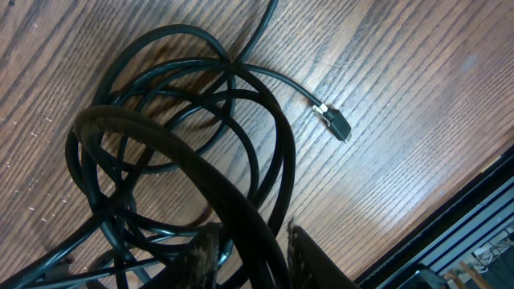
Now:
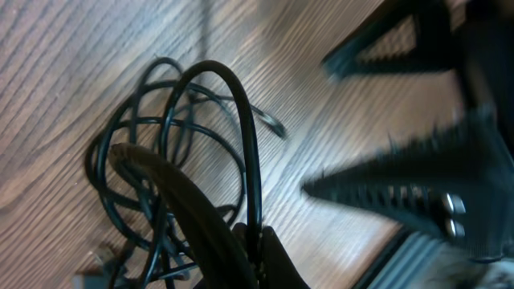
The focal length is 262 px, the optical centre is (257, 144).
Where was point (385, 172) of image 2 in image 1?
moved
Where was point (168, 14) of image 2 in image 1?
out of view
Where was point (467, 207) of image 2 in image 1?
out of view
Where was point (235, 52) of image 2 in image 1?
out of view
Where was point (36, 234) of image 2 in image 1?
out of view
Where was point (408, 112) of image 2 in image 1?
out of view
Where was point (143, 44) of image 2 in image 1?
out of view
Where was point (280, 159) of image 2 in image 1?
[307, 74]
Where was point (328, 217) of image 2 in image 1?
[374, 166]
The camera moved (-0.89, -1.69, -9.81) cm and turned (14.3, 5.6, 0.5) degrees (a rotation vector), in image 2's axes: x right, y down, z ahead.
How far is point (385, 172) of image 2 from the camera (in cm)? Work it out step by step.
Match in image 1: it moved, so can't triangulate
Depth ≈ 10.0 cm
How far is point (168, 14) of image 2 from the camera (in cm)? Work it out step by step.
Match in image 1: out of view, so can't triangulate
Depth ≈ 20.9 cm
